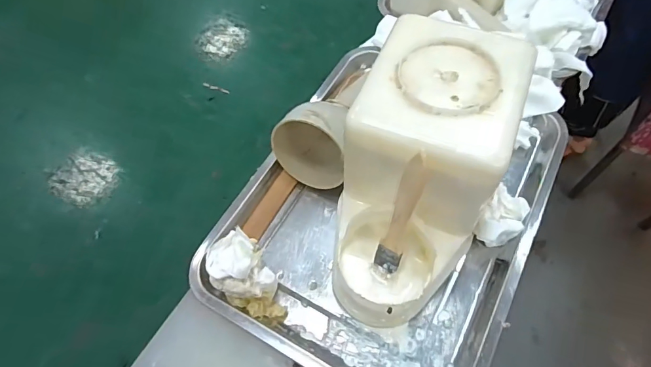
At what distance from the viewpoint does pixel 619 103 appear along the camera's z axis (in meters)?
1.115

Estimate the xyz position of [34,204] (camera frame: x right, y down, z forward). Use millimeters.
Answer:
(-375, 27, 527)

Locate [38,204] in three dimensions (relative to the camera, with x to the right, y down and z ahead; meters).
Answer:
(-0.368, 0.027, 0.525)

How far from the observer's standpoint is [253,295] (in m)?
0.382

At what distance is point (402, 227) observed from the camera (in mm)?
340

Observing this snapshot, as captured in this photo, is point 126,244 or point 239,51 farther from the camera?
point 239,51

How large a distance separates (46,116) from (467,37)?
0.577 m

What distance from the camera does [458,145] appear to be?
302mm

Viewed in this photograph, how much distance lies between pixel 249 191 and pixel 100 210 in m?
0.211

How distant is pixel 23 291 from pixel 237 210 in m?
0.284

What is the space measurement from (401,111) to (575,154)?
126.8 centimetres

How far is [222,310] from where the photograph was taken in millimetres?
388

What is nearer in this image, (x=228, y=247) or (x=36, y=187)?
(x=228, y=247)

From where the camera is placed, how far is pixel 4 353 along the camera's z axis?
0.453 meters

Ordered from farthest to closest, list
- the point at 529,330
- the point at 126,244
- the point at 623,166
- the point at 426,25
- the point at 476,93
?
1. the point at 623,166
2. the point at 529,330
3. the point at 126,244
4. the point at 426,25
5. the point at 476,93

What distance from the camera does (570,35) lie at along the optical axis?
516 mm

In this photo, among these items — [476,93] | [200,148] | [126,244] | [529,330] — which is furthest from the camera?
[529,330]

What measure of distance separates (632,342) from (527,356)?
30.7cm

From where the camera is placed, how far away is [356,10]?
701mm

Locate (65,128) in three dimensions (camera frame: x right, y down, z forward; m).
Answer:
(-0.372, -0.078, 0.585)

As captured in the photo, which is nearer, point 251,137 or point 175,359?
point 175,359

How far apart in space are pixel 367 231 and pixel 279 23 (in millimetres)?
441

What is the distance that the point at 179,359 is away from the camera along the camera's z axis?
0.384 meters
